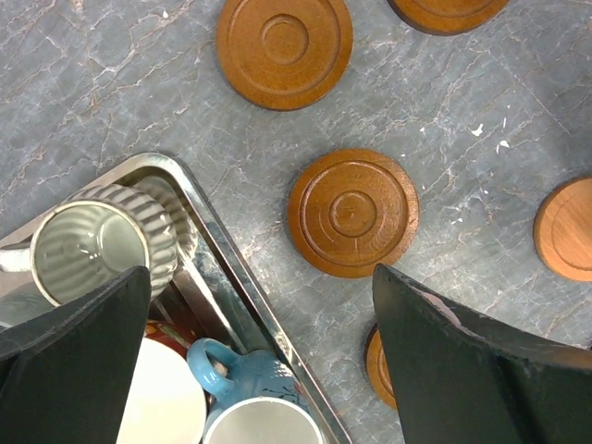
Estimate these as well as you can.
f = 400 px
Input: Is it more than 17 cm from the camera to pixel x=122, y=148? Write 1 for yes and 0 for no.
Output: 1
